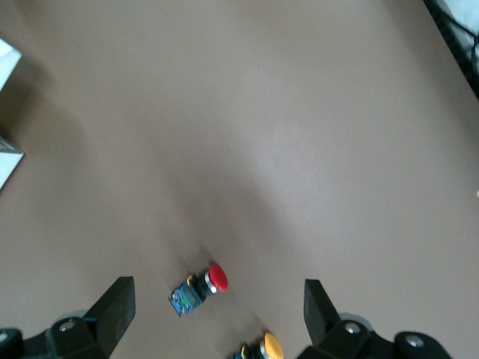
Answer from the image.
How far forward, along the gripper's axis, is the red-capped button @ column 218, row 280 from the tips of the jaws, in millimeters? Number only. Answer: 220
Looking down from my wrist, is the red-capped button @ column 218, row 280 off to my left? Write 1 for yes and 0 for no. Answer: 1
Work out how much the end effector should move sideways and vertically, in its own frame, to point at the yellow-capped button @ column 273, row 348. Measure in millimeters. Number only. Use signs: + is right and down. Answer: [56, 193]
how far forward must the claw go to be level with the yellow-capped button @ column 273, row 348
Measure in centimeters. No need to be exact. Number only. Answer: 20
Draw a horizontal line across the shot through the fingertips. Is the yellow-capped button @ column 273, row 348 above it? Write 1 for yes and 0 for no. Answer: 0
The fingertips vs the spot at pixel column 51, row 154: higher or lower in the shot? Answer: lower
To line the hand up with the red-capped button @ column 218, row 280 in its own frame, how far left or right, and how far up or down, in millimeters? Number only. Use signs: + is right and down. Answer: [-18, 102]
